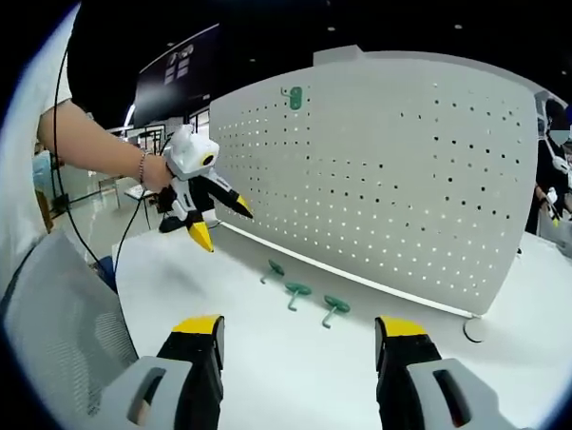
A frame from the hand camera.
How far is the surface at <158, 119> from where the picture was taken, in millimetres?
726 mm.
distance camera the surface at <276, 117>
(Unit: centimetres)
35.7 cm.
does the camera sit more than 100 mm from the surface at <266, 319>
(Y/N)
Y.
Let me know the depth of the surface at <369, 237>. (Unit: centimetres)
30.1 cm.
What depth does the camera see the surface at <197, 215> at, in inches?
11.5 in.
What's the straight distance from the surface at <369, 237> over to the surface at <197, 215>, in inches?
10.8 in.
